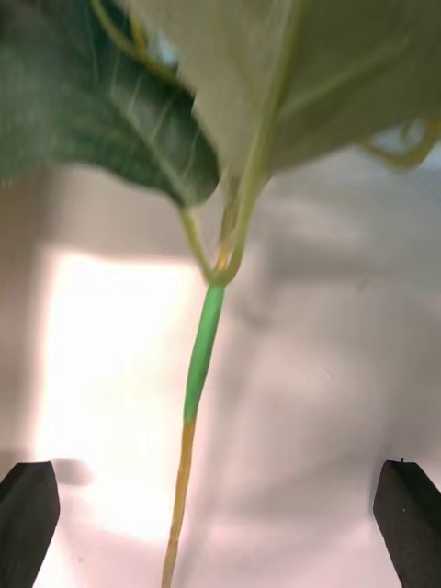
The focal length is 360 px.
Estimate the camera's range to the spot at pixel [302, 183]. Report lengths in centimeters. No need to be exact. 10 cm.
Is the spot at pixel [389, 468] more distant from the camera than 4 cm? Yes.
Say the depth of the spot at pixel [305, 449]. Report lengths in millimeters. 105 mm.
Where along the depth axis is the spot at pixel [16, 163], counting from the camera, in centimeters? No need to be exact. 7 cm.
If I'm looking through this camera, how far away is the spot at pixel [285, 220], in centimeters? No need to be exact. 10 cm.
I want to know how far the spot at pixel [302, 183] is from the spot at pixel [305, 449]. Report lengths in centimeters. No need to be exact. 8 cm.
